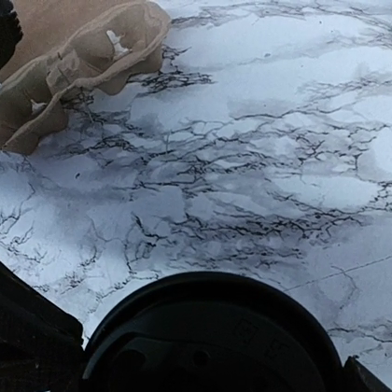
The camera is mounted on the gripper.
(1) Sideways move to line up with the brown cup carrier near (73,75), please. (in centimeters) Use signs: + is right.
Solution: -13
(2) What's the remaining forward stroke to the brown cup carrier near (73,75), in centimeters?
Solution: 22
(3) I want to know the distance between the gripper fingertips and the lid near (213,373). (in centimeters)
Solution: 2
